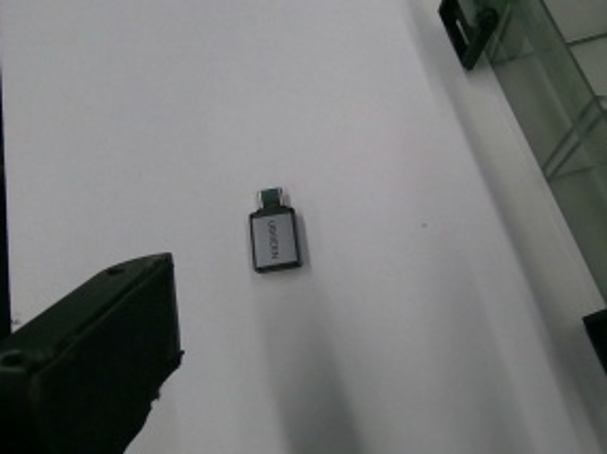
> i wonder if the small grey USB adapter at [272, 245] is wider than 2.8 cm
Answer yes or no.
No.
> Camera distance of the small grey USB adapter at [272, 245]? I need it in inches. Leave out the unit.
5.6
